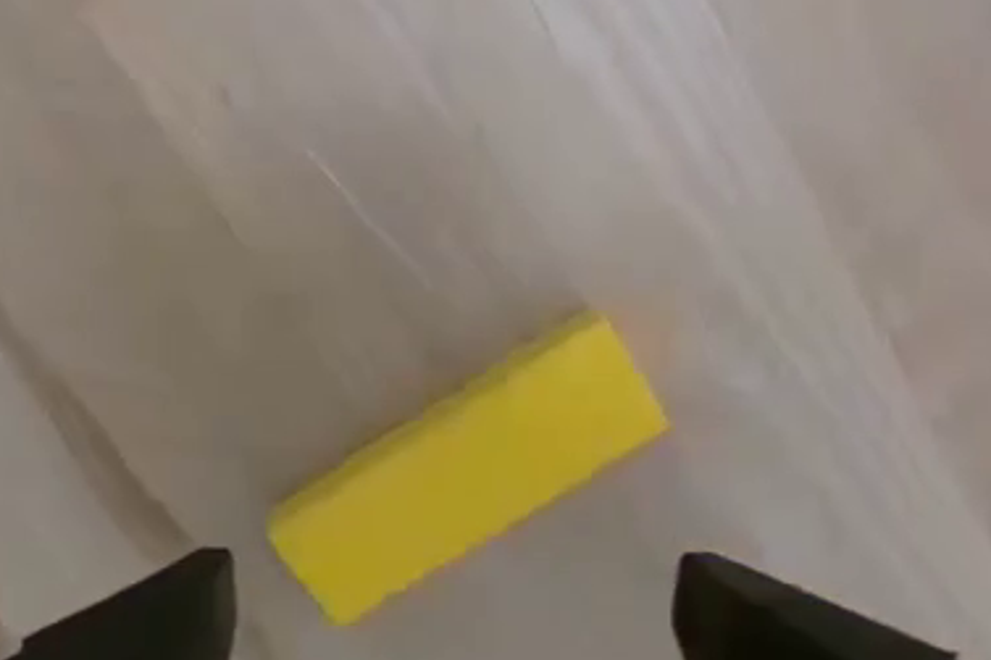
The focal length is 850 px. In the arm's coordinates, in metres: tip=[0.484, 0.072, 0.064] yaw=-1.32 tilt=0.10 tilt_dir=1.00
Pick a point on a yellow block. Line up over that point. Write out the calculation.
Yellow block: at (553, 414)
Spot straight below the gripper: (461, 457)
Gap right in the image ~ 0.015 m
Gap up in the image ~ 0.010 m
Image right, in the arm's axes = (cos(yaw), sin(yaw)) = (cos(-1.32), sin(-1.32)) = (0.248, -0.969)
Image up, in the arm's axes = (-sin(yaw), cos(yaw)) = (0.969, 0.248)
Move = gap right * image right + gap up * image up = 0.015 * (0.248, -0.969) + 0.010 * (0.969, 0.248) = (0.013, -0.012) m
Target = tip + move = (0.484, 0.072) + (0.013, -0.012) = (0.497, 0.060) m
Length of the move = sqrt(0.013**2 + (-0.012)**2) = 0.018 m
Lined up before moving (within 0.02 m)? 0.018 < 0.02, so yes
